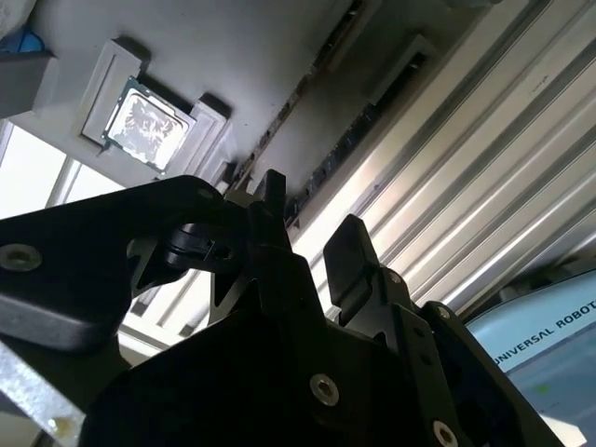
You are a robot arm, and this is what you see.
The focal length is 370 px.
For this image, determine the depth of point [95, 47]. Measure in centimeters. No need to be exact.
18 centimeters
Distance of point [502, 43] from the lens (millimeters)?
187 millimeters
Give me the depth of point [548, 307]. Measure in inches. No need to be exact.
9 inches
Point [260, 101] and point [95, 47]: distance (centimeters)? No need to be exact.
8 centimeters
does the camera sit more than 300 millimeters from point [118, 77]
No
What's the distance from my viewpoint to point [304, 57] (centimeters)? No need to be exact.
18 centimeters
